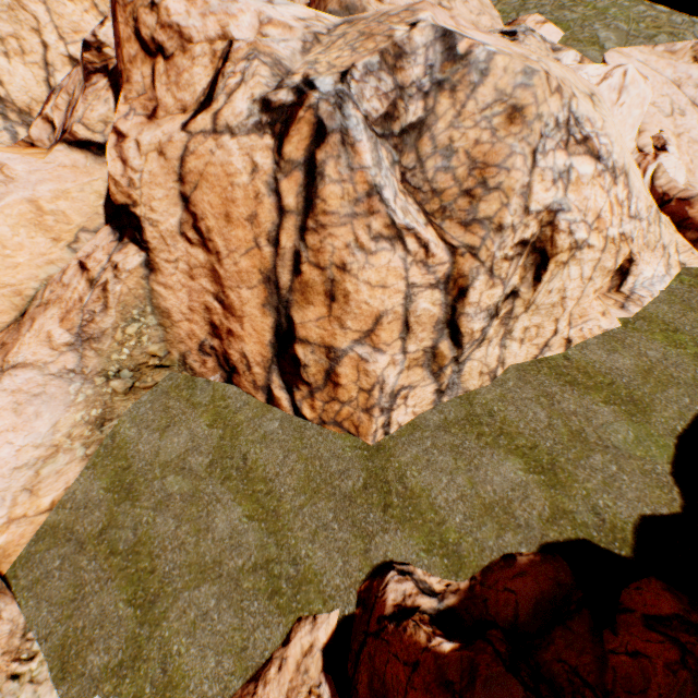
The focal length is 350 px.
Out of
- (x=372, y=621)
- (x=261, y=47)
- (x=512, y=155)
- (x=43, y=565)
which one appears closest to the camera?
(x=372, y=621)

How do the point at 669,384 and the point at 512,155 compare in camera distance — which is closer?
the point at 512,155

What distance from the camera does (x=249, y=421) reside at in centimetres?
1025

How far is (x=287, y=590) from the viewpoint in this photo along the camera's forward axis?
758 cm

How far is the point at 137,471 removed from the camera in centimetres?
974

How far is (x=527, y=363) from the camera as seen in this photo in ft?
33.9

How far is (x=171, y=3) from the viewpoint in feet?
28.0

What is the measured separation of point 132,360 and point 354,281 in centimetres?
734

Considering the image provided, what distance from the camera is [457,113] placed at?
7.74 metres

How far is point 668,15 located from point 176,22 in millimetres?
25881

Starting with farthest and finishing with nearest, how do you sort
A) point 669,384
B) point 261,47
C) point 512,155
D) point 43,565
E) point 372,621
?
point 669,384 > point 43,565 > point 261,47 > point 512,155 > point 372,621

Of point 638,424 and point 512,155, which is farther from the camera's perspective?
point 638,424

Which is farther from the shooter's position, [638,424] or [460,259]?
[638,424]

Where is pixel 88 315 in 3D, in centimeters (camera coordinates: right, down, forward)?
(-712, -91, 955)

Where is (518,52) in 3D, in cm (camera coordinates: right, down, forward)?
(403, -703, 829)

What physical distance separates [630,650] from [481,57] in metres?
11.7

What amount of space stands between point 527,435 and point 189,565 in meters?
8.81

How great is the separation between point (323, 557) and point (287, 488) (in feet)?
6.12

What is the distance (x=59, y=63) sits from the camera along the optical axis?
16.7 metres

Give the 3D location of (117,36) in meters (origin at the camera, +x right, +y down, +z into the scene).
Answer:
(-6.44, -8.68, 9.70)

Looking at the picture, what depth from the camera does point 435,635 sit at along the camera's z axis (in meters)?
6.04

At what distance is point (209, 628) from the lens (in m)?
7.33

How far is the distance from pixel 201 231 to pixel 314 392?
17.0 feet
